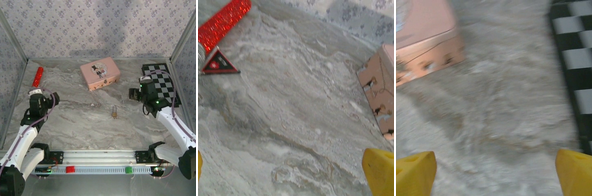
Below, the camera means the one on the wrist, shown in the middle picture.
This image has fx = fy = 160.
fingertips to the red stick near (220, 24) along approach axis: 10 inches
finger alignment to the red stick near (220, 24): 4 inches to the left, 3 inches up
